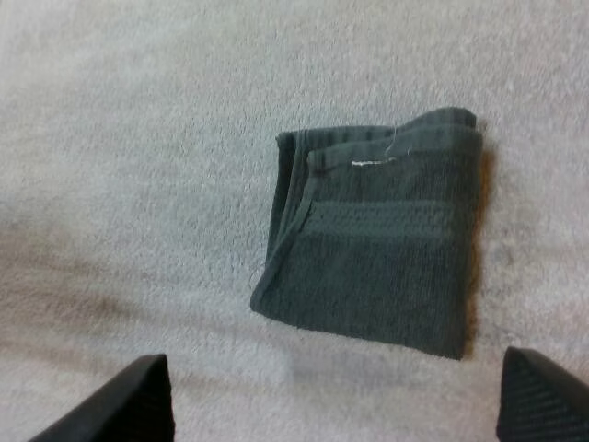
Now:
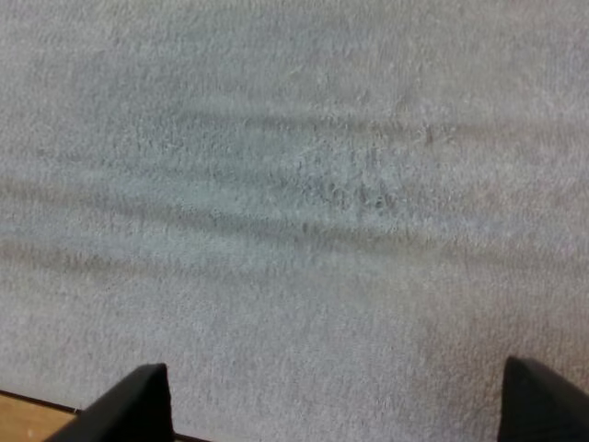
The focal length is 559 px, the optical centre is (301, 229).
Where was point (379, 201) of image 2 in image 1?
moved
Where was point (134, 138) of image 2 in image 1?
[228, 261]
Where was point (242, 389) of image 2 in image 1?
out of view
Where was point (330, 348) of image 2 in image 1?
out of view
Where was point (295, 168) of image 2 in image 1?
moved
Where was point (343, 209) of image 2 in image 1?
moved
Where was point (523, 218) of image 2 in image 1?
out of view
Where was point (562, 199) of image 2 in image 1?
out of view
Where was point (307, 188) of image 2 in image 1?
moved
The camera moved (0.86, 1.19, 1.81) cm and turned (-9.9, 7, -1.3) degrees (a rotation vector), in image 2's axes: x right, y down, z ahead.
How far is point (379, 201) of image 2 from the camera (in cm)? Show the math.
Same point in image 1: it moved, so can't triangulate
Depth by eye ≈ 28.8 cm
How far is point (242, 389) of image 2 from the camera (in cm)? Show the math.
Same point in image 1: out of view, so can't triangulate
Depth by eye ≈ 31.0 cm
